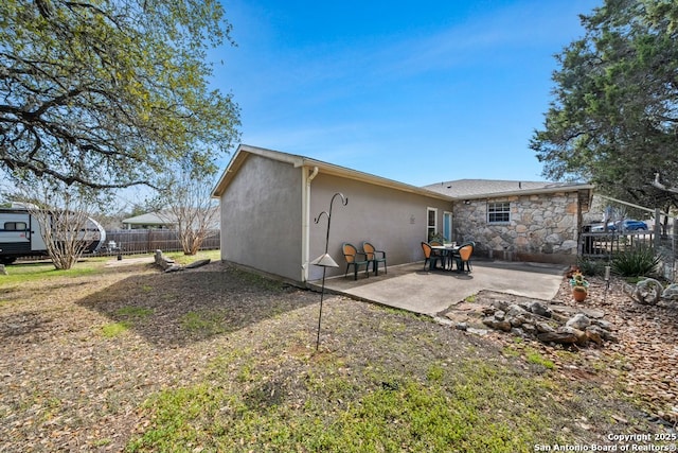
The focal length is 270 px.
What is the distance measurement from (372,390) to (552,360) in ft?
6.97

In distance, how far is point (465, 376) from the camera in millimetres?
2604

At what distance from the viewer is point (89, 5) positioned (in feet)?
12.3

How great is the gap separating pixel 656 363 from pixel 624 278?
5.70 metres

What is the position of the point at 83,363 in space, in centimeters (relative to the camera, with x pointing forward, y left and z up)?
(301, 288, -154)

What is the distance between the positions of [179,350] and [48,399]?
110 cm

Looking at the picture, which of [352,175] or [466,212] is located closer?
[352,175]

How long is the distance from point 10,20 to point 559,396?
7.98 metres

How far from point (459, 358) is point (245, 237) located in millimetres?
7415

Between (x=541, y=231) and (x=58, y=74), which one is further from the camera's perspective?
(x=541, y=231)

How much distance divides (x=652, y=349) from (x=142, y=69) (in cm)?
824

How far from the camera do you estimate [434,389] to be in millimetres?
2396

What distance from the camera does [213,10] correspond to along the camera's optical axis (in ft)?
15.2

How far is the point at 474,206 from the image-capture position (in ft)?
37.0

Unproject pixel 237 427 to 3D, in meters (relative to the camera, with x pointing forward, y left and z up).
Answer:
(2.02, 0.77, -1.52)

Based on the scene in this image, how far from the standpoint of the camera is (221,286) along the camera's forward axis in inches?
265

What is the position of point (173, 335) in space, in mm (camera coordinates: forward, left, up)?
(3734, 2317, -1525)

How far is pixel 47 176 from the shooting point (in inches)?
259

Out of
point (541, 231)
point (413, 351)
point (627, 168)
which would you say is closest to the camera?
point (413, 351)

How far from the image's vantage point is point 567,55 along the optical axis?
39.1 ft

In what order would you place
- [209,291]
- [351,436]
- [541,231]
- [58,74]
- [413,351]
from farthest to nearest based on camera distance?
[541,231] > [209,291] > [58,74] > [413,351] > [351,436]

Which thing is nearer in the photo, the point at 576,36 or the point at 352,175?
the point at 352,175

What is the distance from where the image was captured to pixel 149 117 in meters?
4.80
